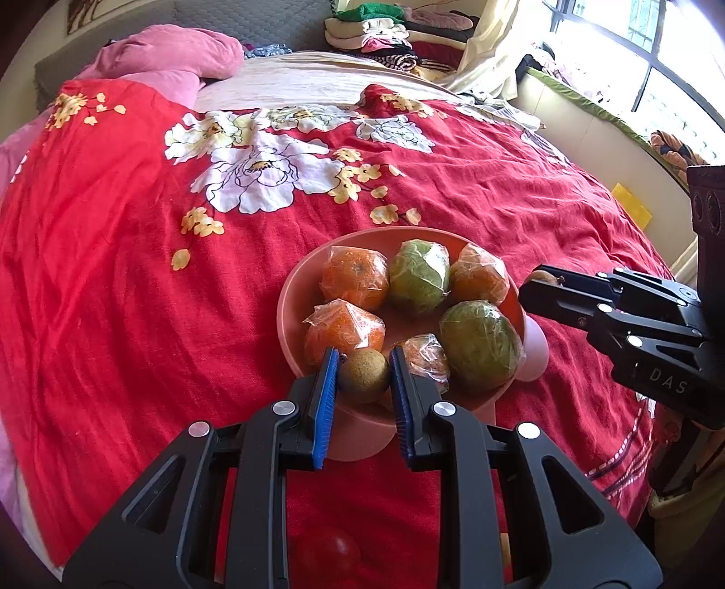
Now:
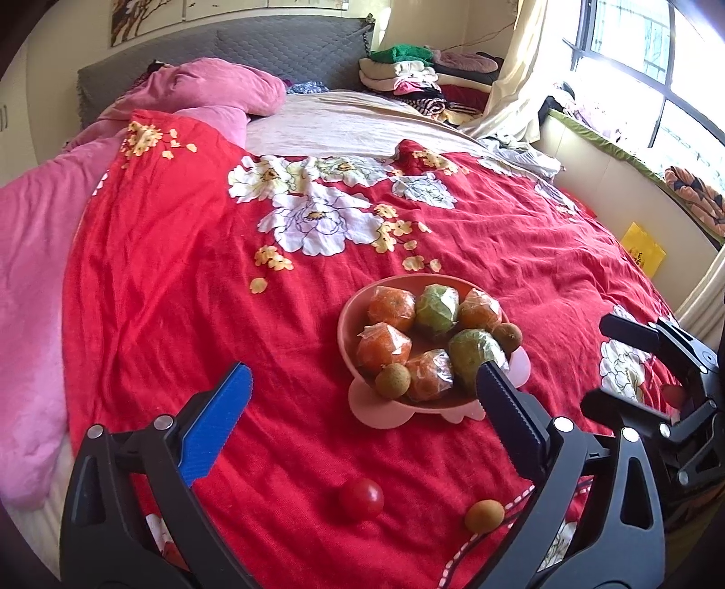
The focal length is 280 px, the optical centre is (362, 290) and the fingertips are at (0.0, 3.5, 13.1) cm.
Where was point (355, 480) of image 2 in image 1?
[315, 529]
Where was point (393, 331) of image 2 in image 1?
[356, 312]
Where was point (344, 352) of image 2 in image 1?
[286, 346]
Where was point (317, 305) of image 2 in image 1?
[254, 279]
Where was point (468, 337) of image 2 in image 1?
[468, 314]
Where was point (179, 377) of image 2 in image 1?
[98, 390]
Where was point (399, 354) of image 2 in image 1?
[367, 347]
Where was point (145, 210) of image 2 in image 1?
[58, 187]
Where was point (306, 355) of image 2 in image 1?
[238, 353]
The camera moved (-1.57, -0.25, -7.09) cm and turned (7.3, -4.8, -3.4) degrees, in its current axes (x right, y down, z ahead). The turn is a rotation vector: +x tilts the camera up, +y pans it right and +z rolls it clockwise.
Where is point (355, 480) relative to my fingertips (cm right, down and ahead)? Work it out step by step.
Same point in image 1: (315, 529)
Lens distortion: too large to triangulate
Depth by eye: about 14.3 cm
Right of the camera: about -0.4 cm
Down from the camera: about 11.8 cm
Offset = (right, down, depth) - fingertips = (-0.4, 11.8, 14.3) - (0.0, 3.5, 13.1) = (-0.4, 8.3, 1.2) cm
Would closing now pinch that exact spot? no
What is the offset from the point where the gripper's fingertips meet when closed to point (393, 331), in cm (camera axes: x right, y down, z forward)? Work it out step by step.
Same point in image 1: (356, 312)
Lens distortion: small
Corrected for the turn = (356, 312) rotated by (-7.3, 4.8, 3.4) degrees = (377, 349)
Shift in y = 349 - 331 = 18 px
Pixels from centre = 349 - 290 = 59 px
Depth = (focal length * move down - pixels from centre * move ahead) / shift = (280 * (-0.25) - 59 * (-7.09)) / 18 = (-70 - (-418.31)) / 18 = 348.31 / 18 = 19.4 cm
Right of the camera = (x - centre x) * depth / focal length = (393 - 362) * 19.4 / 280 = 2.1 cm
Down from the camera = (y - centre y) * depth / focal length = (331 - 290) * 19.4 / 280 = 2.8 cm
Offset = (right, down, depth) - fingertips = (2.1, 2.8, 19.4) - (0.0, 3.5, 13.1) = (2.1, -0.7, 6.3) cm
Would closing now pinch that exact spot? no
